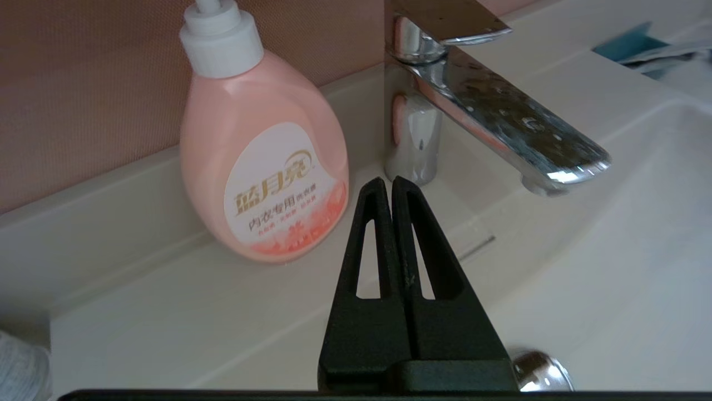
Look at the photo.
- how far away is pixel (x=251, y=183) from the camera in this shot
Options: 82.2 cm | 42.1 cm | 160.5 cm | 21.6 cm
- 21.6 cm
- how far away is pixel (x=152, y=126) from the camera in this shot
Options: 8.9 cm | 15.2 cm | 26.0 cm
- 26.0 cm
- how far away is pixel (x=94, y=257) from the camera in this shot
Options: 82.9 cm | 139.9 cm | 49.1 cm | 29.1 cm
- 29.1 cm
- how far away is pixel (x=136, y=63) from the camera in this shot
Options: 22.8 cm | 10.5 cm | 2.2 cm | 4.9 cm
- 22.8 cm
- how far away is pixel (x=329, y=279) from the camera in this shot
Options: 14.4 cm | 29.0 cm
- 29.0 cm
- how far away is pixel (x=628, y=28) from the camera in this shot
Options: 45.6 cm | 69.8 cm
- 45.6 cm
